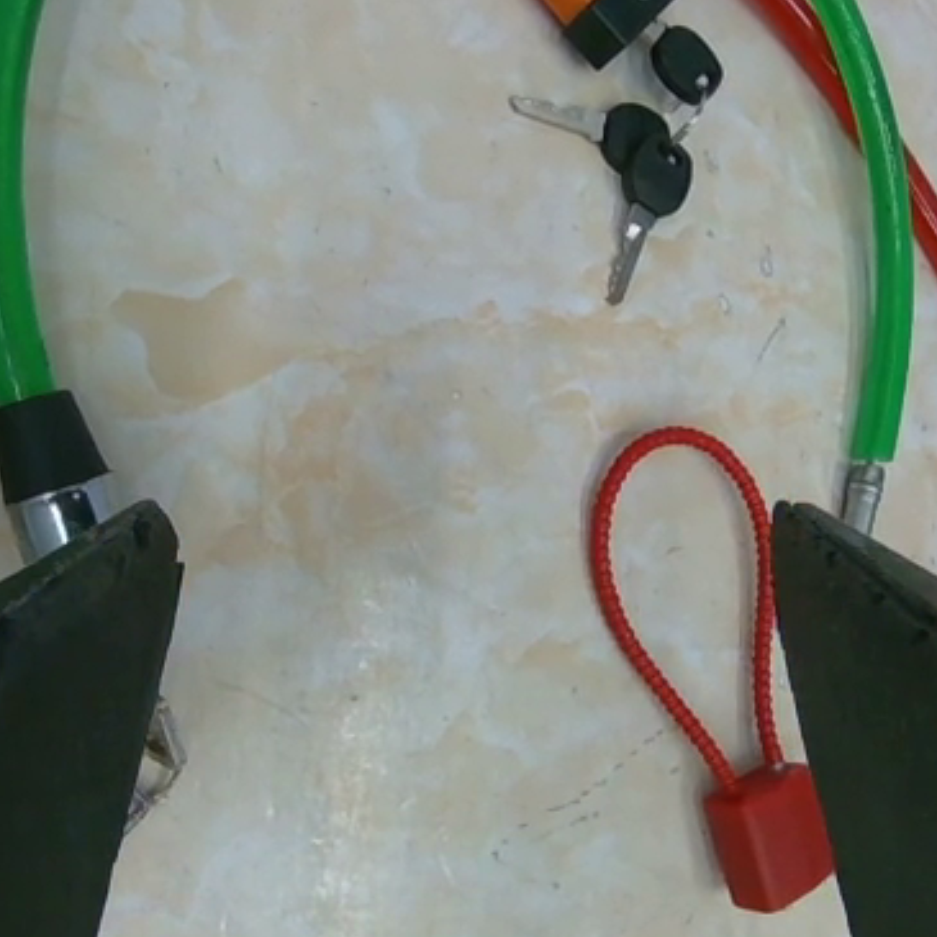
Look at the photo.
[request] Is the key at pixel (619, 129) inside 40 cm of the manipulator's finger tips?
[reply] Yes
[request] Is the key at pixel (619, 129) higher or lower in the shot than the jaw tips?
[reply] Higher
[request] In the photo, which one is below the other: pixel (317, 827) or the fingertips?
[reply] Pixel (317, 827)
